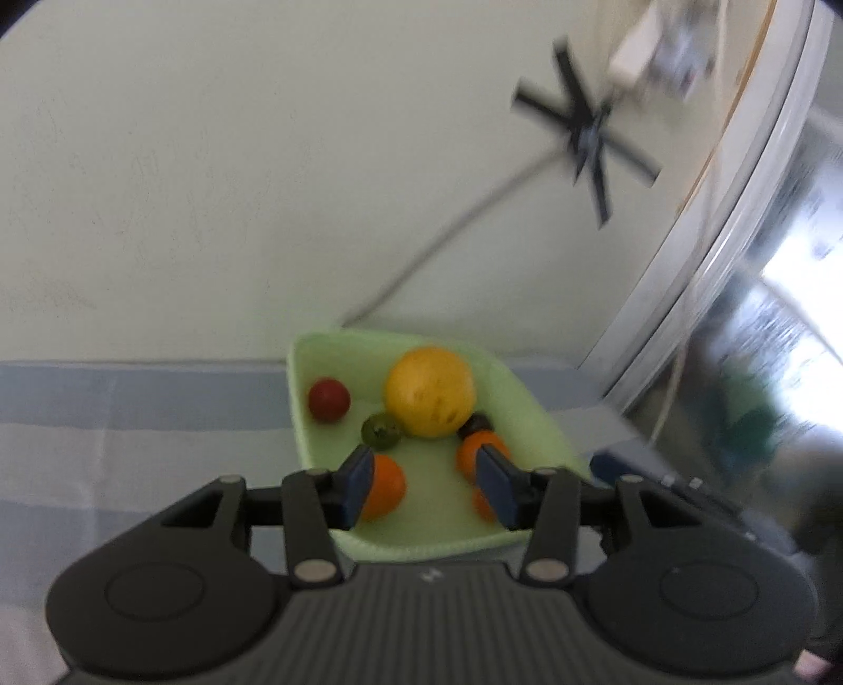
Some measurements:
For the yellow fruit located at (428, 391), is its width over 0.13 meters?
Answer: Nope.
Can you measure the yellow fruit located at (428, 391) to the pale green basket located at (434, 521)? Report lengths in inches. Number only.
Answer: 3.3
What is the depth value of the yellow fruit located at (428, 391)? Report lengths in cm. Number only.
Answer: 25.2
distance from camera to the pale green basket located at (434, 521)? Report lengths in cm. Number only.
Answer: 23.0
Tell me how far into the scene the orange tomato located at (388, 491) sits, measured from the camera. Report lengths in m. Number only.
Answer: 0.199
